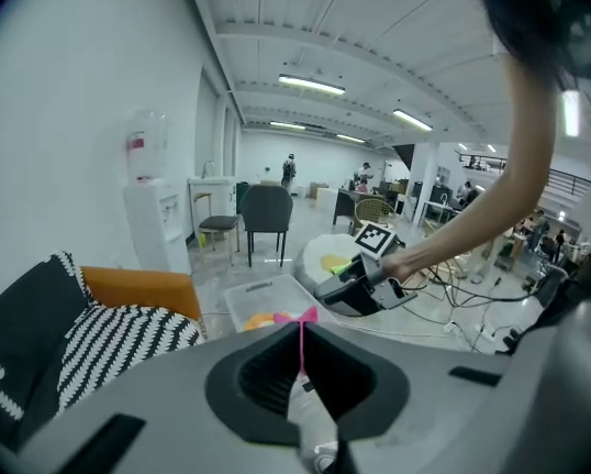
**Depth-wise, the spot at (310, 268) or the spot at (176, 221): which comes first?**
spot at (176, 221)

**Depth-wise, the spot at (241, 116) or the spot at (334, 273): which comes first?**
spot at (334, 273)

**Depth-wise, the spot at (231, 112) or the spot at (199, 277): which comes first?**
spot at (199, 277)

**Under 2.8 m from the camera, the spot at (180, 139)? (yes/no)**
yes

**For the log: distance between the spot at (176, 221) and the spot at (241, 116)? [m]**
4.84

